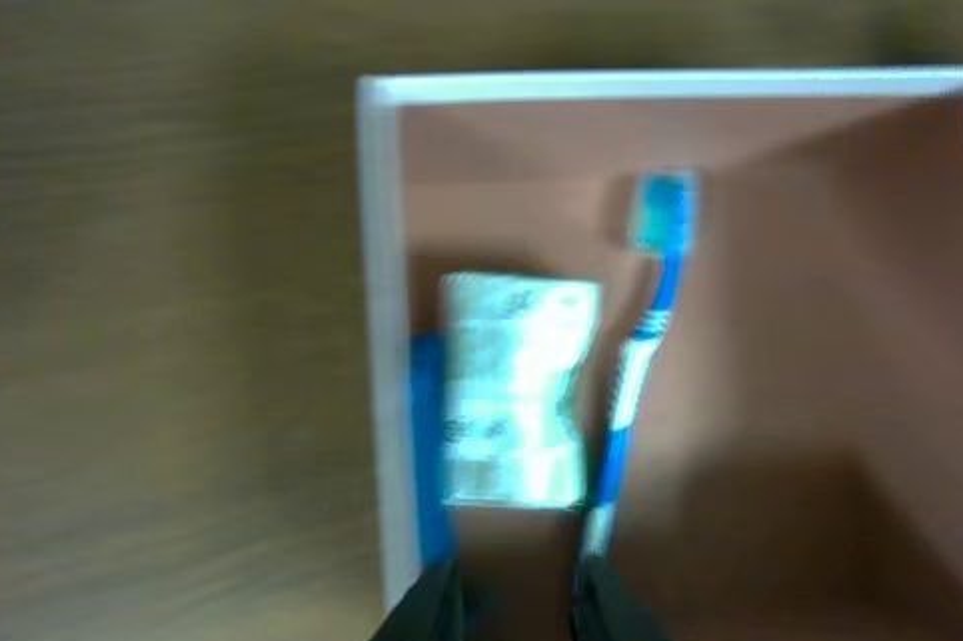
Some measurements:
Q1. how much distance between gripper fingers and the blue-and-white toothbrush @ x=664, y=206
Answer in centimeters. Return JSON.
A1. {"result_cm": 21.2}

